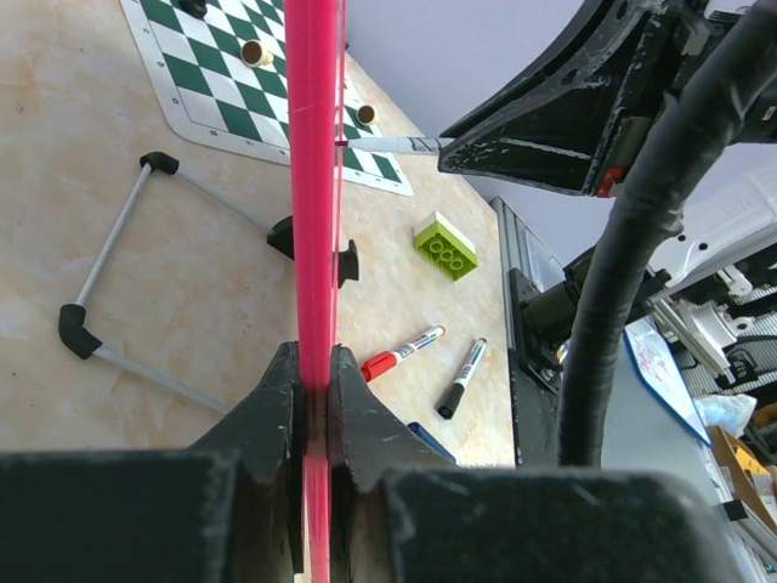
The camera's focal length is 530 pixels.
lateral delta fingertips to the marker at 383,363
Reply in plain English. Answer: The side offset from the fingertips to the marker at 383,363 works out to 0.048 m right.
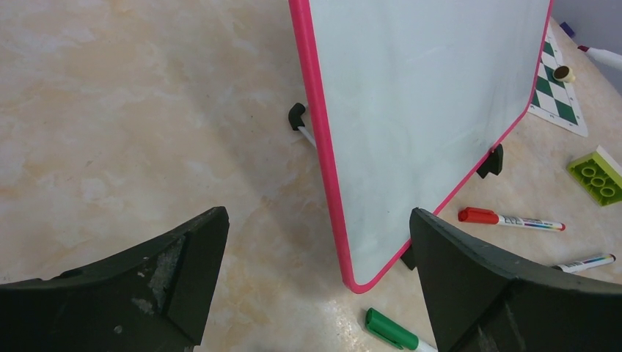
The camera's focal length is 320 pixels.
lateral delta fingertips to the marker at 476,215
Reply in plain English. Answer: The side offset from the fingertips to the marker at 476,215 works out to 0.151 m right.
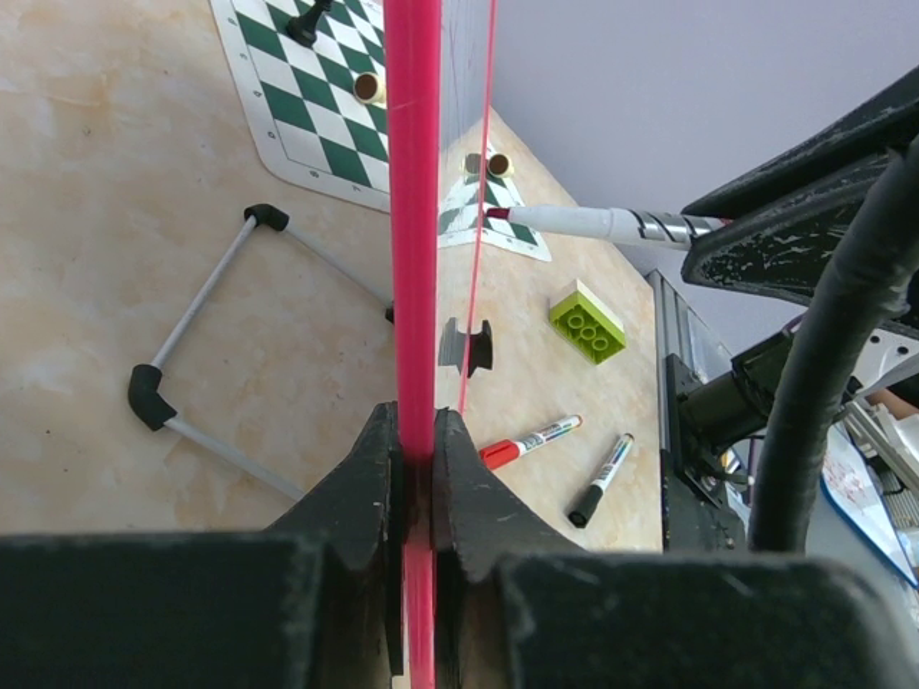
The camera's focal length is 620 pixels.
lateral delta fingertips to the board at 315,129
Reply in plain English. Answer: The side offset from the fingertips to the board at 315,129 works out to 0.072 m left.
